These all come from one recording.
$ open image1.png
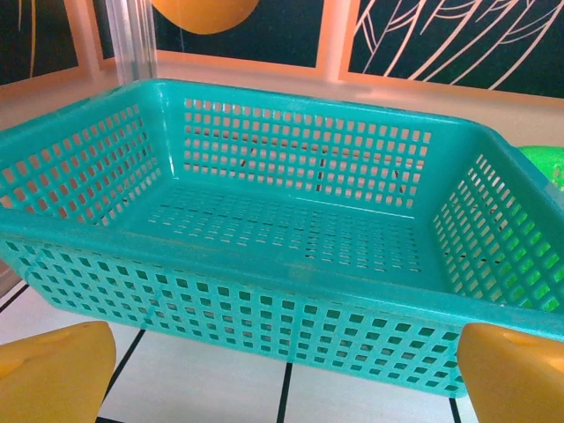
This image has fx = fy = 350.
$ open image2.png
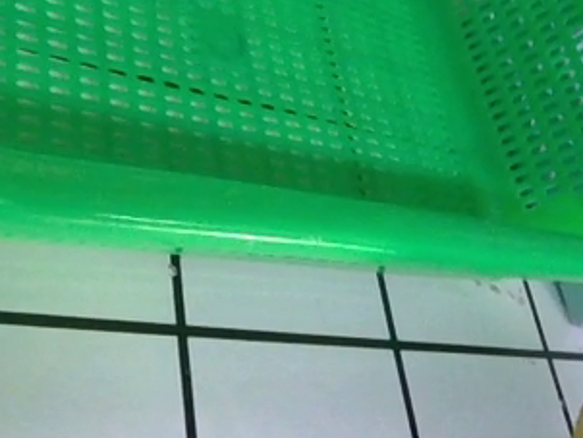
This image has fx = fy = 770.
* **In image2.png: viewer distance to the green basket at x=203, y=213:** 0.152 m
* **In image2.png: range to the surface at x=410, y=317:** 0.330 m
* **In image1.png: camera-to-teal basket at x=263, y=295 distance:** 0.162 m
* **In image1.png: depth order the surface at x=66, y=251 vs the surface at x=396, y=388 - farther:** the surface at x=396, y=388
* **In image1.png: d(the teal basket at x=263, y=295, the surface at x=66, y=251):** 0.098 m
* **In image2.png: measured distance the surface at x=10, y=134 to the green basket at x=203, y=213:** 0.115 m
